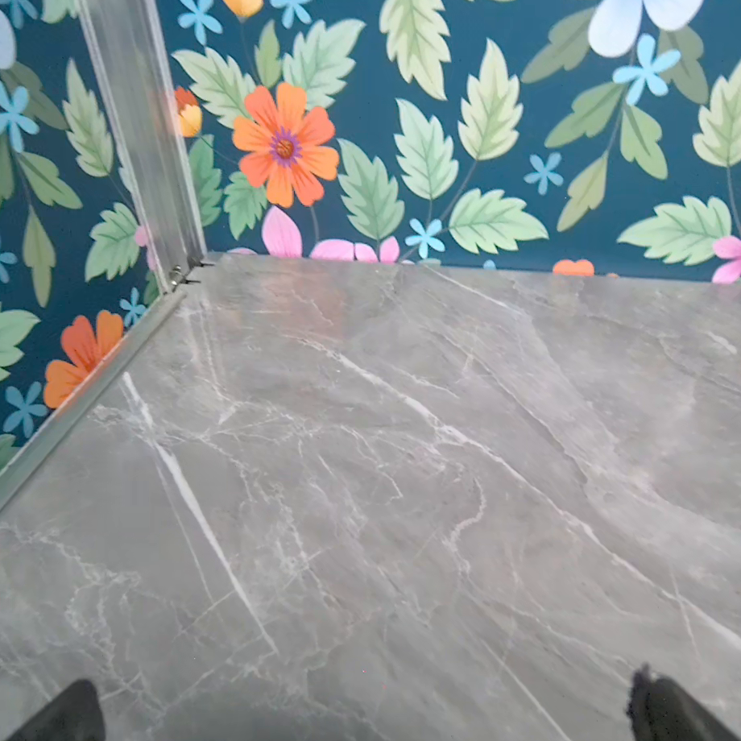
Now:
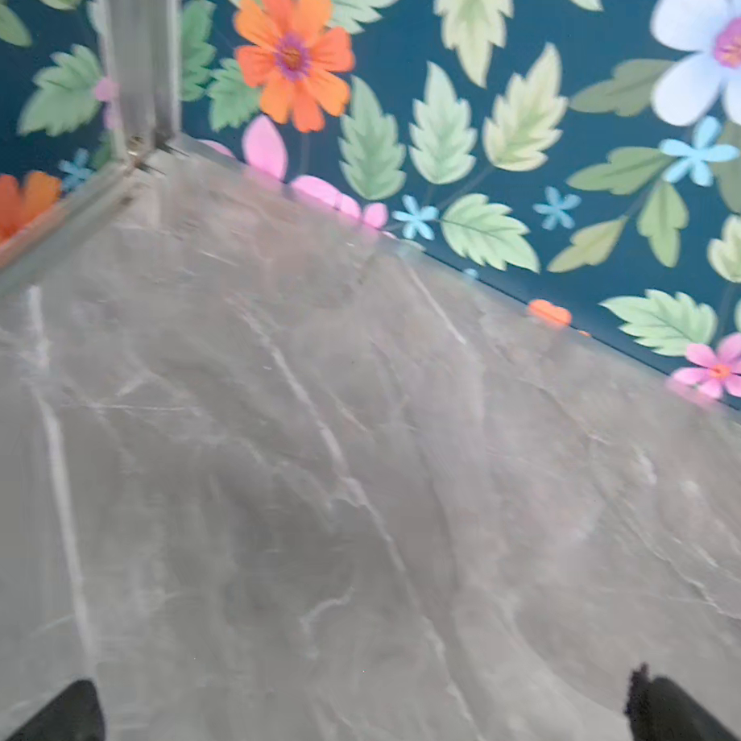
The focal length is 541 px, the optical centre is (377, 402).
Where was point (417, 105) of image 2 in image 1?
[397, 139]
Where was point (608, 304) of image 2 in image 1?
[624, 237]
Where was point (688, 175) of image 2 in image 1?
[646, 92]
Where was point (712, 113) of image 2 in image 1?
[644, 31]
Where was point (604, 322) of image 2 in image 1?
[627, 257]
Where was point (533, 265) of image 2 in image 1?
[542, 232]
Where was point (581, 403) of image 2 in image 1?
[635, 316]
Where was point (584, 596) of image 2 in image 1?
[713, 454]
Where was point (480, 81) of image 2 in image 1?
[442, 95]
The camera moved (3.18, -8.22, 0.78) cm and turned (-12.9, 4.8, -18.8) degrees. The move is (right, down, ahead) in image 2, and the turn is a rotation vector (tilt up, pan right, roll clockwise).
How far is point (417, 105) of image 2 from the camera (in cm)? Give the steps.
Same point in image 1: (397, 139)
Lens distortion: small, but non-square pixels can throw off triangulation
Depth by eye ≈ 36.2 cm
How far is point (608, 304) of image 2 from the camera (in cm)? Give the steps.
Same point in image 1: (624, 237)
Lens distortion: small, but non-square pixels can throw off triangulation
Depth by eye ≈ 40.8 cm
